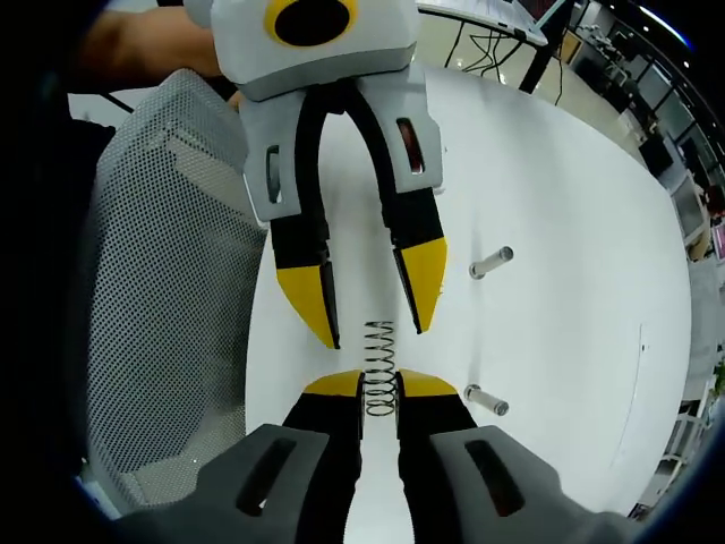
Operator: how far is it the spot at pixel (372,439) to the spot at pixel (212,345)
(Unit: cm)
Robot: 17.7
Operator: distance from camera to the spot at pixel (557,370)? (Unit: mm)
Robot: 188
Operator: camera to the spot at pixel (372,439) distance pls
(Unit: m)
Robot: 0.174
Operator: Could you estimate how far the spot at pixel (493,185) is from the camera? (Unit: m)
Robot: 0.243
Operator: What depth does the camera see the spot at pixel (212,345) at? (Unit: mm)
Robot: 194
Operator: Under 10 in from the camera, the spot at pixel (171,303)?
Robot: yes
